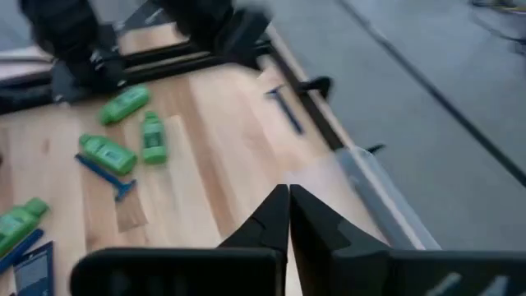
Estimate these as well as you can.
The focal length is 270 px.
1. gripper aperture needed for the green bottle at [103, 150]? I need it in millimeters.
roughly 38 mm
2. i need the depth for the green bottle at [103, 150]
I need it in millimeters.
Approximately 423 mm.
